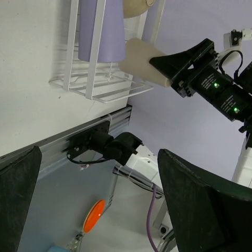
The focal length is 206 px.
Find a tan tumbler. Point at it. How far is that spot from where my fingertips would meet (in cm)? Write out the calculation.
Where the fingertips would meet: at (98, 151), depth ≈ 14.9 cm
Tan tumbler: at (141, 60), depth ≈ 46.3 cm
Forward = object depth - fingertip depth = 46.3 - 14.9 = 31.4 cm
Right of the fingertips ≈ 8.5 cm
Down from the fingertips ≈ -16.8 cm
Total distance = √(forward² + right² + down²) = √(31.4² + 8.5² + (-16.8)²) = 36.6 cm
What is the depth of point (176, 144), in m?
0.817
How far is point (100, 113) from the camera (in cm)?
65.2
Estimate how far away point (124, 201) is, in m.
1.123
